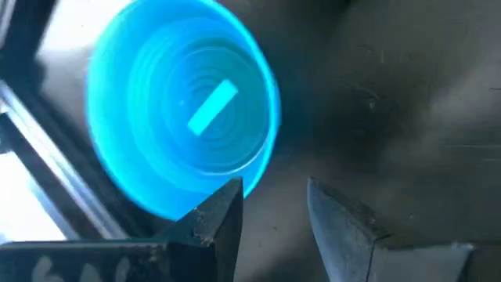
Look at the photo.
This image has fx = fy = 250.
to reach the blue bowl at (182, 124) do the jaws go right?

No

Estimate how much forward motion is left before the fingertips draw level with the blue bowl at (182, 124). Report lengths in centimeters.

9 centimeters

